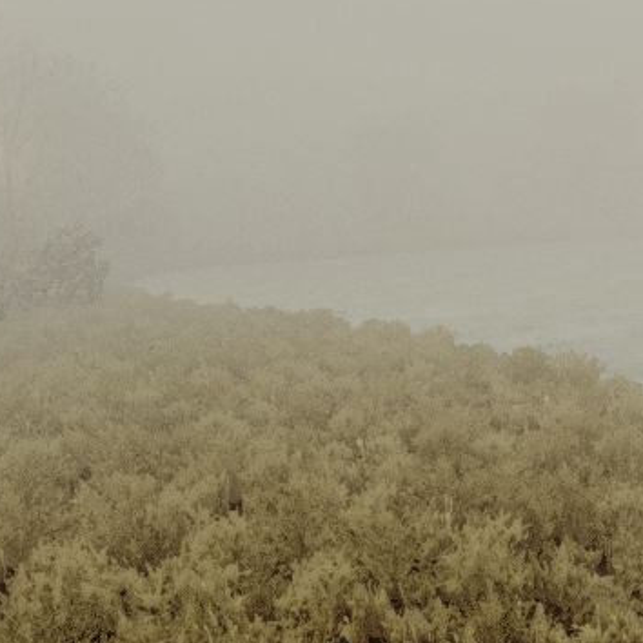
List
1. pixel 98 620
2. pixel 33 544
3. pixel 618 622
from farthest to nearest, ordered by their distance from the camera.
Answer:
pixel 33 544 → pixel 98 620 → pixel 618 622

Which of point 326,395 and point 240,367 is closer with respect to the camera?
point 326,395

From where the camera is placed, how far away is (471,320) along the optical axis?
1674 cm

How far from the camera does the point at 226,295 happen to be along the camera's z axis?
3348 cm

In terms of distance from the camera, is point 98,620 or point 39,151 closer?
point 98,620

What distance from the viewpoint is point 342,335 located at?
42.6 ft

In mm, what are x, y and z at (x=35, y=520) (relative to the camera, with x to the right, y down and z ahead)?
(-2598, 1837, 5595)

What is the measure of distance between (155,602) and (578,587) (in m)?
2.83

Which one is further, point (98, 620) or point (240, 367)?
point (240, 367)

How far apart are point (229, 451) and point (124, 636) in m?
2.60

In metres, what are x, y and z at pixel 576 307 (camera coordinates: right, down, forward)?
(7.89, -0.41, 17.20)

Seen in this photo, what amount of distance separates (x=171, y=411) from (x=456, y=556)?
5.83 metres

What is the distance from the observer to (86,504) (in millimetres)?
6078

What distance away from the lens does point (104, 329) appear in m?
16.3

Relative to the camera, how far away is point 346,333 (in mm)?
13125

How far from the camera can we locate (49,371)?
12270mm

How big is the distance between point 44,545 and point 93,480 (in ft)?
3.42

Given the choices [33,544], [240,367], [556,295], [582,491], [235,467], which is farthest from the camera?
[556,295]

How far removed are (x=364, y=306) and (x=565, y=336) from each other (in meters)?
10.7
